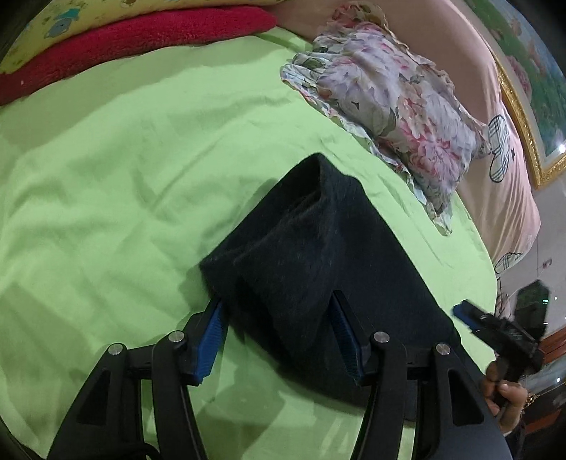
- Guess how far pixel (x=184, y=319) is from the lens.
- 9.6 centimetres
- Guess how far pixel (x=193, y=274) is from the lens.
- 10.9 centimetres
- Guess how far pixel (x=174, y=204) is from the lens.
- 11.8 centimetres
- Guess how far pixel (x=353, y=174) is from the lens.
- 25.1 centimetres
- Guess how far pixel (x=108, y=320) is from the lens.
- 7.3 centimetres
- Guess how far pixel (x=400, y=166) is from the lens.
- 33.9 centimetres
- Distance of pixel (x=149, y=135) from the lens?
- 12.1 centimetres
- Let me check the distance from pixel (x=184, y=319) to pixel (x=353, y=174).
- 23.3 centimetres
